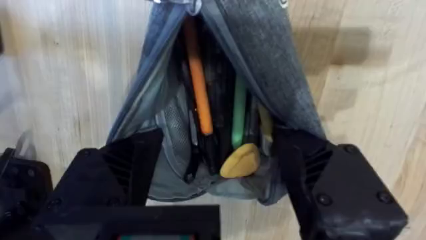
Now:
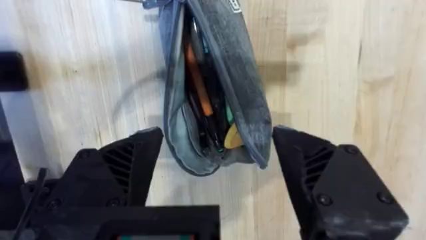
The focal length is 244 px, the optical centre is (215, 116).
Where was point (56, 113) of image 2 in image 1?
[32, 88]
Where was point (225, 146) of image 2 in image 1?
[221, 173]
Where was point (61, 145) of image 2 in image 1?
[36, 125]
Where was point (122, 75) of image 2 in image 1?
[112, 58]
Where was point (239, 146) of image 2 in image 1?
[241, 177]
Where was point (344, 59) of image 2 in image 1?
[409, 93]
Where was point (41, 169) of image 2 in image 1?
[7, 149]
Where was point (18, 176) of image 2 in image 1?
out of view
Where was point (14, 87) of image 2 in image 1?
out of view
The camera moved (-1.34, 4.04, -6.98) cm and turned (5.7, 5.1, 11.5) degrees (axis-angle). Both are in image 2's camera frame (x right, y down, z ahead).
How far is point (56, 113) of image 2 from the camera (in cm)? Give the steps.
Match in image 1: (32, 88)
Lens distortion: small
With the camera's turn undone = (32, 88) rotated by (-5.7, -5.1, -11.5) degrees = (-4, 153)
Disparity in x = -4 - 56 = -60 px
Pixels from centre = -4 - 215 = -219 px
Depth = (focal length * move right - pixels from centre * move ahead) / disparity = (244 * (-1.34) - (-219) * (-6.98)) / (-60) = (-326.96 - 1528.62) / (-60) = -1855.58 / (-60) = 30.9 cm
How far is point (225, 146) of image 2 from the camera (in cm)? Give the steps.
Match in image 1: (221, 173)
Lens distortion: small
With the camera's turn undone = (221, 173) rotated by (-5.7, -5.1, -11.5) degrees = (213, 199)
Disparity in y = 199 - 146 = 53 px
Pixels from centre = 199 - 116 = 83 px
Depth = (focal length * move down - pixels from centre * move ahead) / disparity = (244 * 4.04 - 83 * (-6.98)) / 53 = (985.76 - (-579.34)) / 53 = 1565.1 / 53 = 29.5 cm
